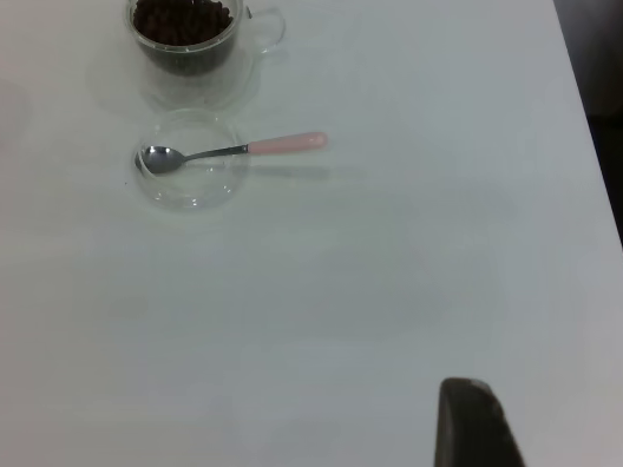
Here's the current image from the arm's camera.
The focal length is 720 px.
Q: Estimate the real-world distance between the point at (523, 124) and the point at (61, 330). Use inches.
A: about 15.1 inches
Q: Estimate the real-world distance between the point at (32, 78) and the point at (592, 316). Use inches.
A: about 18.3 inches
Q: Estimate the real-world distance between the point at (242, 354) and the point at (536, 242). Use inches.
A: about 9.0 inches
